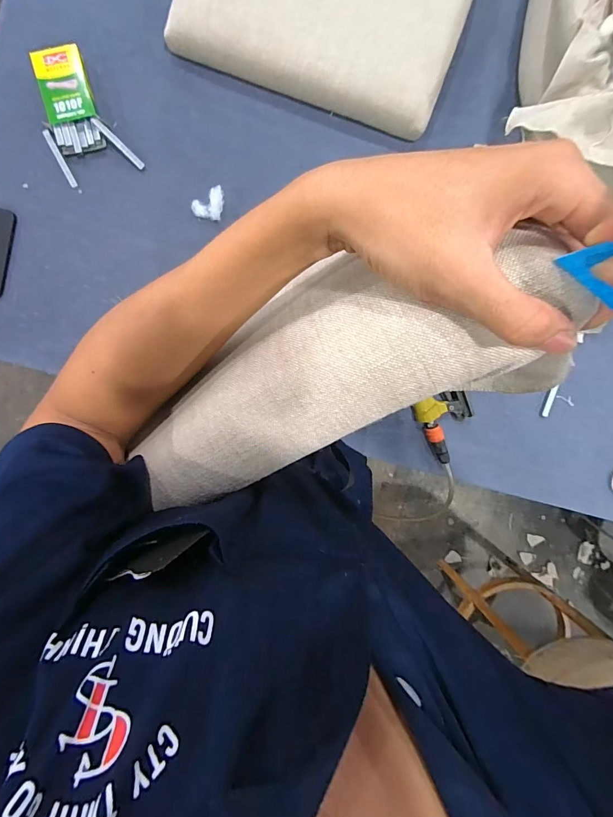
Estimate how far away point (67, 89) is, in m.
0.58
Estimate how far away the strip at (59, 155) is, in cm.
62.0
